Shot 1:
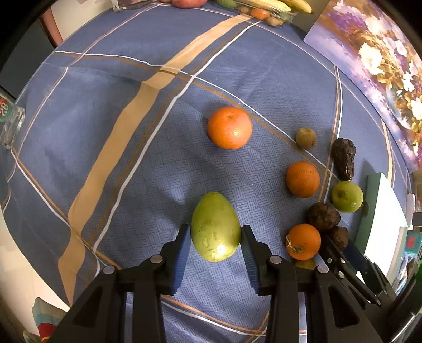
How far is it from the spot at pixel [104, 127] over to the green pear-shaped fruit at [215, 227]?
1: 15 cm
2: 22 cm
1: 15 cm
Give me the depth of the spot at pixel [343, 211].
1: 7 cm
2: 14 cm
2: 14 cm
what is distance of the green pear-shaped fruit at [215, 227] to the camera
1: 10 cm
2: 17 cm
1: 10 cm
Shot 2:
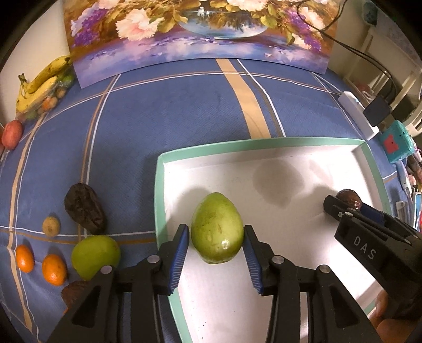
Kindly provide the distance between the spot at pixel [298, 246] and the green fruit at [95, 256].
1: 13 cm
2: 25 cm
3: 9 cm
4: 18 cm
4: 18 cm
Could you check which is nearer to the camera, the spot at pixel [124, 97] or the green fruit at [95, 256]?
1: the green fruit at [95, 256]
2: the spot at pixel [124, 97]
1: the green fruit at [95, 256]
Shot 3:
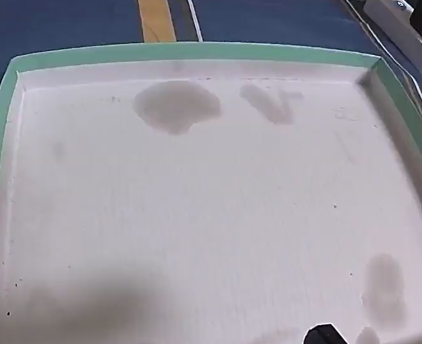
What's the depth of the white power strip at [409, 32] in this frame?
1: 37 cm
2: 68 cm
1: 37 cm
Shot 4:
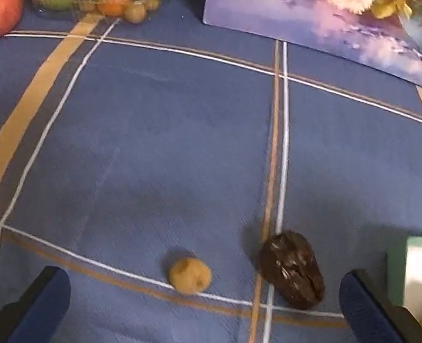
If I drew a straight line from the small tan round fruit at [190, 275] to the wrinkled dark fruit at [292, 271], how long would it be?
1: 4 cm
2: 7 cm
2: 7 cm
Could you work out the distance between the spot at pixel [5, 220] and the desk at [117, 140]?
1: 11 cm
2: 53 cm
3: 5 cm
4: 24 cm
1: 11 cm
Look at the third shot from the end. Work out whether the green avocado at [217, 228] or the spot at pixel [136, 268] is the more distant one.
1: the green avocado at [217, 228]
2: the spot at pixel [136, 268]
1: the green avocado at [217, 228]
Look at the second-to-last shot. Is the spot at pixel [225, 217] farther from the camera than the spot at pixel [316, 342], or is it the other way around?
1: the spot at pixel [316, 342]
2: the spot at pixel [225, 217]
2: the spot at pixel [225, 217]
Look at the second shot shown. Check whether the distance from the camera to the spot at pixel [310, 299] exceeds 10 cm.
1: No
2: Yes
1: No
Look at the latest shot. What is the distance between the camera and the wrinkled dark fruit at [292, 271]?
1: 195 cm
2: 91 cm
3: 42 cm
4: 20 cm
4: 20 cm
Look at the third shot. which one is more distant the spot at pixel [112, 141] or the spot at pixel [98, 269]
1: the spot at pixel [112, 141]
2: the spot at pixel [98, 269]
1: the spot at pixel [112, 141]
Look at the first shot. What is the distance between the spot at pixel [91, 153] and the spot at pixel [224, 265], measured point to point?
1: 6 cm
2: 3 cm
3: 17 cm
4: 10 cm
3: 17 cm
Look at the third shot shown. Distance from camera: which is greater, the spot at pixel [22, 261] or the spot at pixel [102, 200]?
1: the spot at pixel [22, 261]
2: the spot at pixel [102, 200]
2: the spot at pixel [102, 200]
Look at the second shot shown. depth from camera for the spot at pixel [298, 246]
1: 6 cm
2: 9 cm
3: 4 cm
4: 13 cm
4: 13 cm
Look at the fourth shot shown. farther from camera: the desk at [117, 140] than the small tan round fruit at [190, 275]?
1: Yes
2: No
1: Yes
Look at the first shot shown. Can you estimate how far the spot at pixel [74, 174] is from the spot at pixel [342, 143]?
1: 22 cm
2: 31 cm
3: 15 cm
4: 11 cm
2: 31 cm
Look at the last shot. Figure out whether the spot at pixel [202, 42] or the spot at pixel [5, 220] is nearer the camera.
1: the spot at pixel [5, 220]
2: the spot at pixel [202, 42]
1: the spot at pixel [5, 220]
